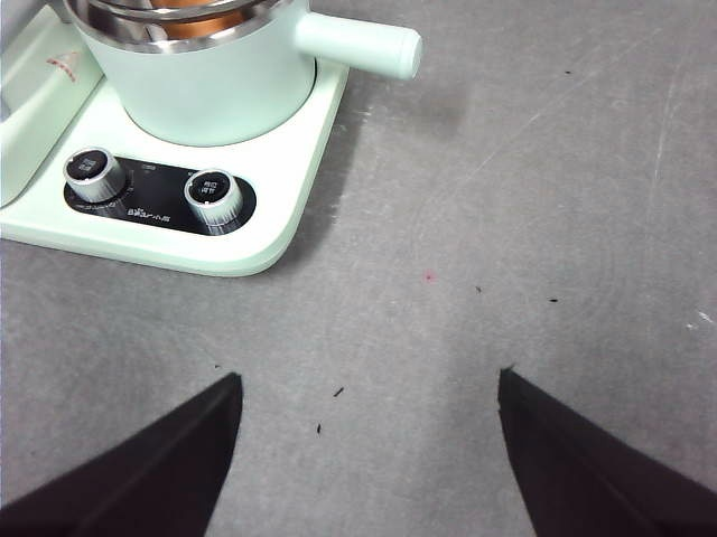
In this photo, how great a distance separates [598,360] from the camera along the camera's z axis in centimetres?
33.8

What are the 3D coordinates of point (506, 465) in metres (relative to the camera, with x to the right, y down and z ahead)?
(0.084, 0.121, 0.307)

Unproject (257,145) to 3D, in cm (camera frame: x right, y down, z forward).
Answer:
(-8.0, -8.8, 36.7)

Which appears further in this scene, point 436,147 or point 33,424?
point 436,147

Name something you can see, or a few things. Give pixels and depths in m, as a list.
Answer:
- steamer (201,91): 0.325 m

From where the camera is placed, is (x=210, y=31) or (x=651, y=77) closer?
(x=210, y=31)

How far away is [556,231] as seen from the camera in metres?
0.390

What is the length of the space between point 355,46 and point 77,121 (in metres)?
0.220

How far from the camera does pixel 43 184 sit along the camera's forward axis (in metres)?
0.353

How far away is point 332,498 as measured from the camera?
30.0cm

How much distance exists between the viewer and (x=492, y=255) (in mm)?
380

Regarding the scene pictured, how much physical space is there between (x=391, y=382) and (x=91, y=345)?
0.209 metres

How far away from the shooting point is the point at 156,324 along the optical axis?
0.358 meters

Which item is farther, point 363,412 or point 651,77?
point 651,77

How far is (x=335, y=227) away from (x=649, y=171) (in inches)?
10.27

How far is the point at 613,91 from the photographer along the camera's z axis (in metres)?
0.464

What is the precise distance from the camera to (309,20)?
335mm

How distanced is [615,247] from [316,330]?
0.759 feet
